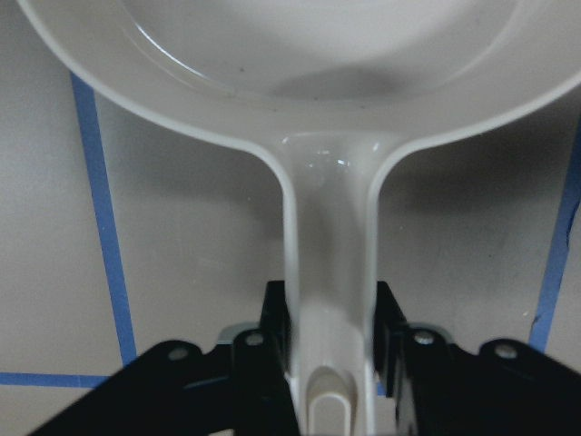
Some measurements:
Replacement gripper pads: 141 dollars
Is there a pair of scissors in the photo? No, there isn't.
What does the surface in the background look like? It is a plain greyish surface marked with strips of blue tape.
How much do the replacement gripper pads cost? The replacement gripper pads cost 141 dollars.
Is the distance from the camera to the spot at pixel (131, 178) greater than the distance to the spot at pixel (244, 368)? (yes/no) yes
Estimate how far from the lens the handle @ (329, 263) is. approx. 17.3 centimetres
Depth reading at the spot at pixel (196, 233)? approx. 22.6 centimetres
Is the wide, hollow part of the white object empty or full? It looks empty.
